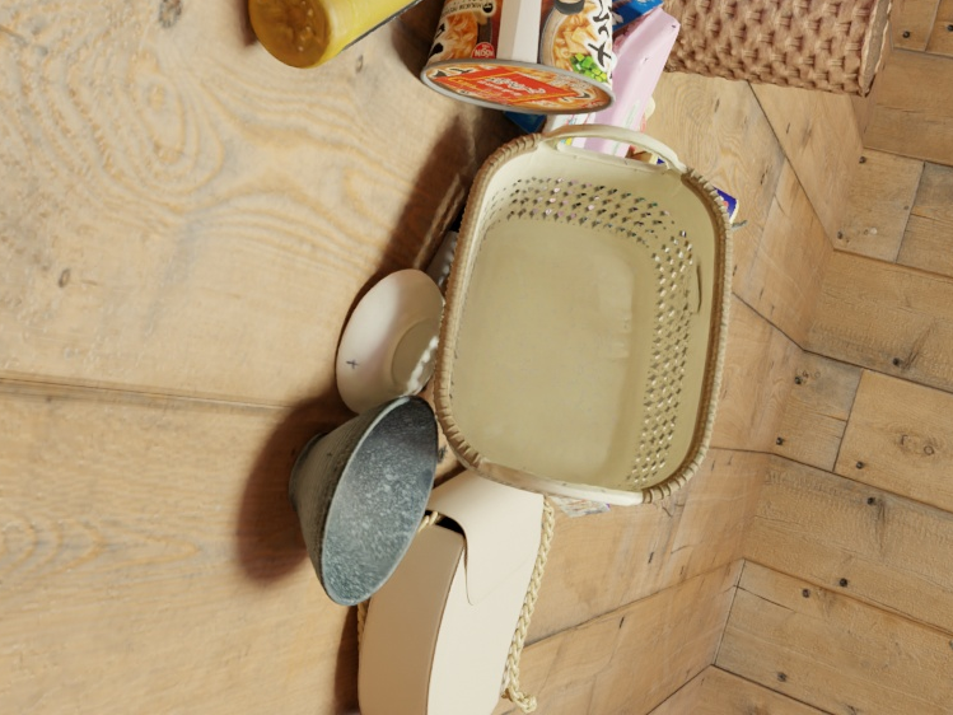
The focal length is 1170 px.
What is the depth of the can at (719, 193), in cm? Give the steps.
Edge pixels: (629, 146), (745, 224)
Actual size ~ 12.7 cm
Size in the image = sqrt((745 - 629)**2 + (224 - 146)**2) = 140 px
Depth = focal length * actual size / size in the image = 1170 * 12.7 / 140 = 106.1 cm
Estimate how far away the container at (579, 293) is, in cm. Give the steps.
Edge pixels: (579, 125), (579, 502)
Actual size ~ 25.6 cm
Size in the image = 502 - 125 = 377 px
Depth = focal length * actual size / size in the image = 1170 * 25.6 / 377 = 79.4 cm
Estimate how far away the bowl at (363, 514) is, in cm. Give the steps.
Edge pixels: (361, 413), (360, 604)
Actual size ~ 12.1 cm
Size in the image = sqrt((361 - 360)**2 + (604 - 413)**2) = 191 px
Depth = focal length * actual size / size in the image = 1170 * 12.1 / 191 = 74.1 cm
